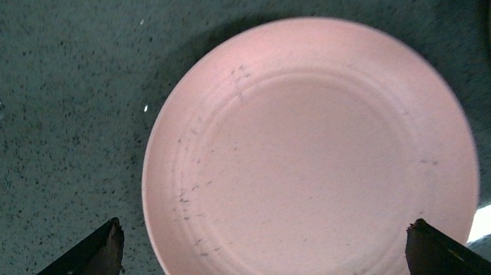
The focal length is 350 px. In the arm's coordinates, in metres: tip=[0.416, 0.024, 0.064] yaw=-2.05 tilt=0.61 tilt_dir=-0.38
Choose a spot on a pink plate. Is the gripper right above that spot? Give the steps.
Pink plate: at (312, 136)
Going straight down, the gripper lands at: (257, 206)
Offset right in the picture: about 0.040 m
Offset up in the picture: about 0.053 m
Picture right, in the arm's axes = (cos(yaw), sin(yaw)) = (cos(-2.05), sin(-2.05)) = (-0.461, -0.887)
Picture up, in the arm's axes = (-sin(yaw), cos(yaw)) = (0.887, -0.461)
Move = offset right * picture right + offset up * picture up = 0.040 * (-0.461, -0.887) + 0.053 * (0.887, -0.461) = (0.029, -0.060) m
Target = tip + move = (0.416, 0.024) + (0.029, -0.060) = (0.445, -0.036) m
Distance to move = sqrt(0.029^2 + (-0.060)^2) = 0.067 m
Lined up (within 0.02 m)? 0.067 >= 0.02, so no
